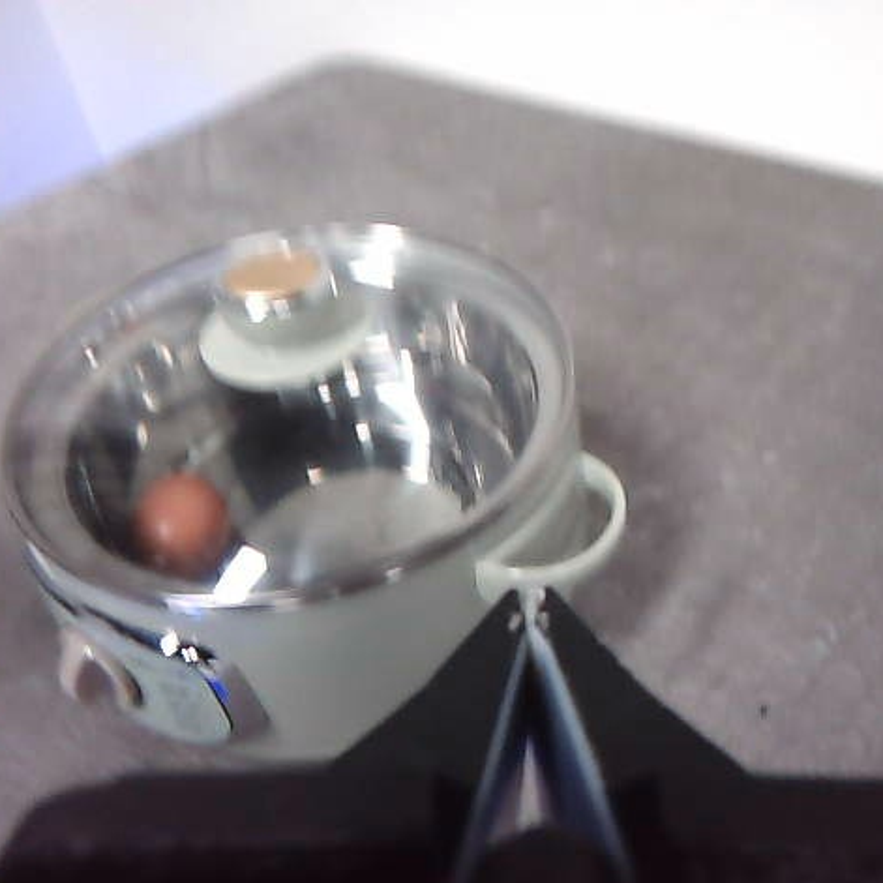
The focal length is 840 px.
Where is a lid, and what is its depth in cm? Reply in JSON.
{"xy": [293, 413], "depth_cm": 46.0}
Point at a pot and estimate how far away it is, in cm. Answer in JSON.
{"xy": [297, 454], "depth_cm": 47.6}
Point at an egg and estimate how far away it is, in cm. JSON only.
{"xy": [180, 520], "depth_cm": 38.5}
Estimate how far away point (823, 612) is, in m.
0.43
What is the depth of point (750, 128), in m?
0.79
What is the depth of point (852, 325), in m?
0.59
